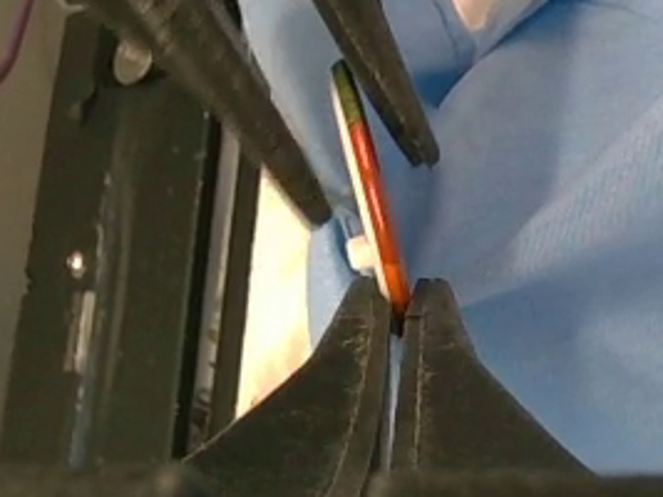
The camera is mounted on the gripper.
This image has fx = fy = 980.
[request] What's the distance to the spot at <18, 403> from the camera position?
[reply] ~18.9 inches
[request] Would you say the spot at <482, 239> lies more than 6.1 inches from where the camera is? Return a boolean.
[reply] True
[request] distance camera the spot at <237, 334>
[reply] ~15.4 inches
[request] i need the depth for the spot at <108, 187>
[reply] ~18.2 inches
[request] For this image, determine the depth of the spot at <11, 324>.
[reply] ~19.6 inches
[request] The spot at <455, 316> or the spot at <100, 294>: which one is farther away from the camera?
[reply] The spot at <100, 294>
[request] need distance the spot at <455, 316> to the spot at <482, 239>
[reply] ~3.0 inches
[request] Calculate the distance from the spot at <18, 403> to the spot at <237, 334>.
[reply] ~5.7 inches
